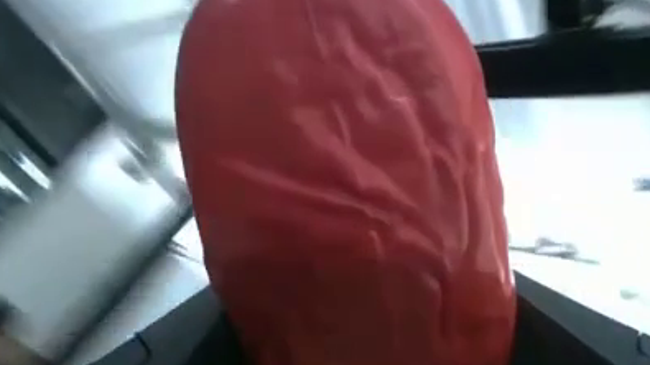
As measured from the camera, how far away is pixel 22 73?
413.0cm

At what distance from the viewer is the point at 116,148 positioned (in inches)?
176.78

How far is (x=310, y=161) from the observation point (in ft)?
0.255

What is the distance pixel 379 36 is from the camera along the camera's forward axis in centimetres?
7.6

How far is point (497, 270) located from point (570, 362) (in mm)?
16

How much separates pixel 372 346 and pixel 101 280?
447.9cm

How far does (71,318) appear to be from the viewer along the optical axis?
3.917m

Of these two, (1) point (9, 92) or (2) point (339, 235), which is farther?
(1) point (9, 92)

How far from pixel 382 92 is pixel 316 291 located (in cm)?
3.1

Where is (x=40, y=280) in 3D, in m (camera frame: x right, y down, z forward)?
(-2.067, 0.712, 3.850)

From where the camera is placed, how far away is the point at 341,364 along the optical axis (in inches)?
3.19

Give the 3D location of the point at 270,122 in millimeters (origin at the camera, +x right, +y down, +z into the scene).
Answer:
(-8, -9, 79)

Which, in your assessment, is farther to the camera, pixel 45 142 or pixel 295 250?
pixel 45 142

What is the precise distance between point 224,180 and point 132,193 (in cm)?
468.2

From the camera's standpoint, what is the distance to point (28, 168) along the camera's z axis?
4001 mm

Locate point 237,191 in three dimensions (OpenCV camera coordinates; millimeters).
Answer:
(-13, 1, 80)

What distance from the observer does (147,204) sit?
14.894ft

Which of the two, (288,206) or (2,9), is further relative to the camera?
(2,9)

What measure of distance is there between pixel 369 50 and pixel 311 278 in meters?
0.034

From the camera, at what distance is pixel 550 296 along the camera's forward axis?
0.089 meters

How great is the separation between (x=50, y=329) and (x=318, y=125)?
435.3cm
